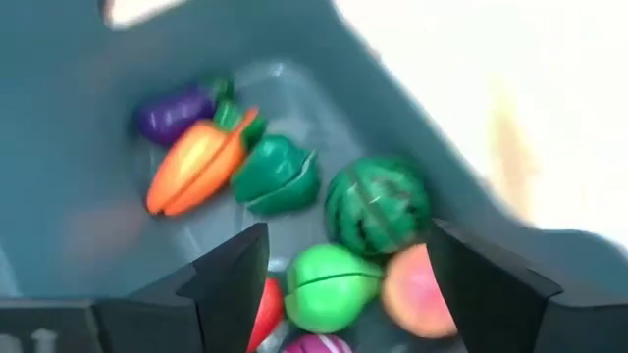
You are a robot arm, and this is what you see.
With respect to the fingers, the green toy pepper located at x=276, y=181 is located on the left.
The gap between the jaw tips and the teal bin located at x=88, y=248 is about 12.1 centimetres.
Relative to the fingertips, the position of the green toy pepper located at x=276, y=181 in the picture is higher.
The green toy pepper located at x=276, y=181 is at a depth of 19.7 centimetres.
